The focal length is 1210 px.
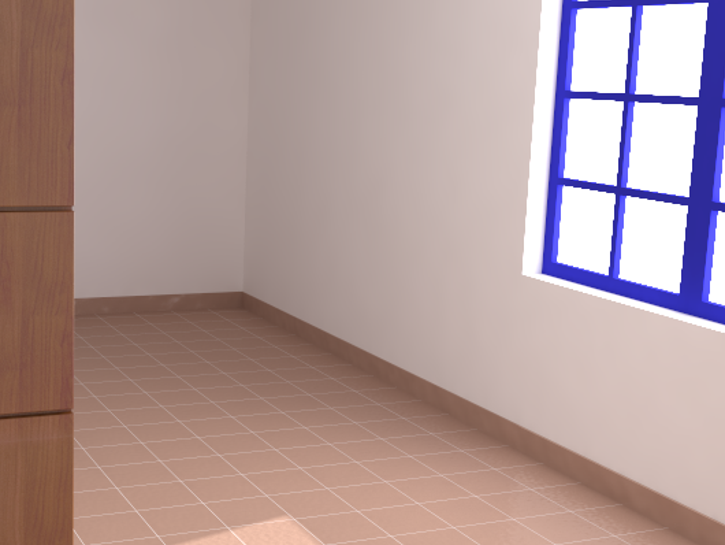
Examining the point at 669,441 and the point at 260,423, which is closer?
the point at 669,441

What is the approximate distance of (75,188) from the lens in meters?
7.03

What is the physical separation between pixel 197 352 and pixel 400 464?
198cm

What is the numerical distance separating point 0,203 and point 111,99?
16.3 ft

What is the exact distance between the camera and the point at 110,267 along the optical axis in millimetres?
7202

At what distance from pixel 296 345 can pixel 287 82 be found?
1.50 metres

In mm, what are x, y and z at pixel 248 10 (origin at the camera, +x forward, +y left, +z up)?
(7339, 691, 1579)

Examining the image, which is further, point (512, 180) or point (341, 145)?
point (341, 145)

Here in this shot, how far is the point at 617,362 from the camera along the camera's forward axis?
4.39 metres

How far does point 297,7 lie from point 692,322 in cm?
345

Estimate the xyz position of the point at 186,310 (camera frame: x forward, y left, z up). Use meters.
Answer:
(7.44, 1.09, -0.23)

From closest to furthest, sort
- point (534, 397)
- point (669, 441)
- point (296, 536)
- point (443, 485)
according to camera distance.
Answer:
point (296, 536), point (669, 441), point (443, 485), point (534, 397)

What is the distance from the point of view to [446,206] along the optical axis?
17.7 ft

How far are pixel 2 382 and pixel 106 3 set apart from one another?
16.5ft

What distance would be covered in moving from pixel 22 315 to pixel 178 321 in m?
4.86

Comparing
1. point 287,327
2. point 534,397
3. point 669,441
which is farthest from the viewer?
point 287,327

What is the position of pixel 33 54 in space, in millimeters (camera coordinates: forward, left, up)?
(2212, 604, 401)

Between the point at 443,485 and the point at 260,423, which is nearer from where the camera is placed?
the point at 443,485

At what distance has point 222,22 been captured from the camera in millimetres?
7278

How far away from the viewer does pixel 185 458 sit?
4.61 metres

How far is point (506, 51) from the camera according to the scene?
4.95 metres

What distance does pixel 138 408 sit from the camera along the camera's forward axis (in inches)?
206

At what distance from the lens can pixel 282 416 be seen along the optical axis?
5.24 meters
